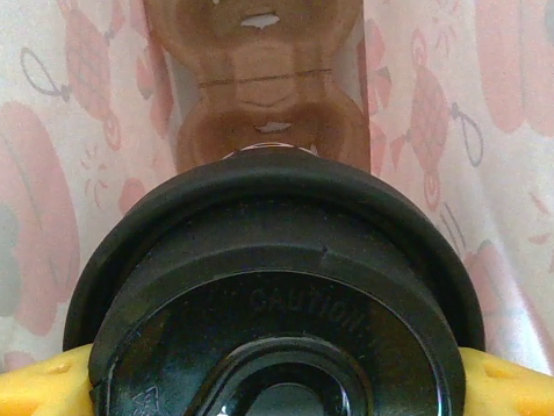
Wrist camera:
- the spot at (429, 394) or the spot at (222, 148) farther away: The spot at (222, 148)
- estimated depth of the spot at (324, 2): 238 mm
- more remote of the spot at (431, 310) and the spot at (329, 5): The spot at (329, 5)
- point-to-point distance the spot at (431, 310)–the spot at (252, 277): 30 mm
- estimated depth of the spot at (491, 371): 81 mm
